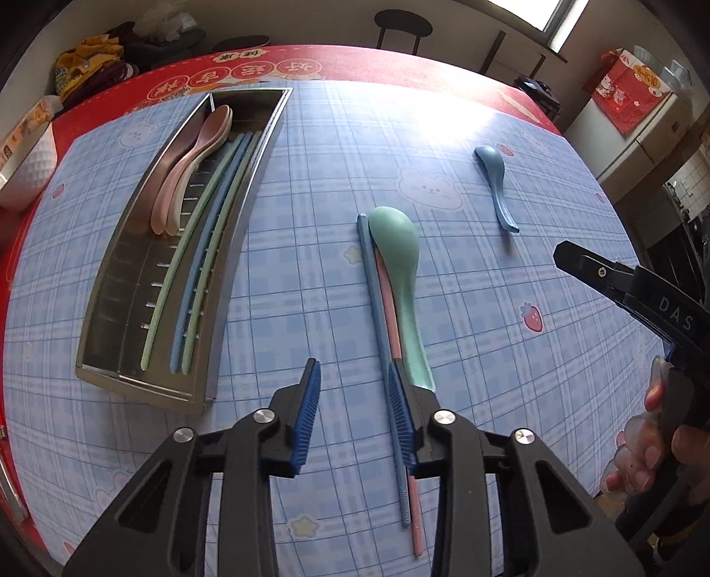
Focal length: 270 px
Estimate how far from the lens the blue checked cloth at column 311, row 275 is. Give it in centimeters.
Answer:
18.5 centimetres
Estimate how far from the lens the red table at column 400, row 67 is. Give it in centimeters.
Answer:
36.1 centimetres
Estimate how far from the lens the point at column 198, row 234 is. Give it in centimeters.
Answer:
18.1 centimetres
Estimate how far from the lens the metal tray at column 133, row 275 is. Give it in centimeters.
Answer:
15.3 centimetres
Estimate how far from the lens the green spoon at column 400, row 266 is. Give it in centimeters.
Answer:
18.4 centimetres
Estimate how far from the lens the point at column 470, row 405 is. Give it in centimeters.
Answer:
16.8 centimetres
For the log: distance between the point at column 198, row 234 and the red table at column 400, row 67 (centimeters)?
Answer:
45.6 centimetres
Find the depth of the point at column 409, row 519. Give it in centimeters.
Answer:
13.2 centimetres
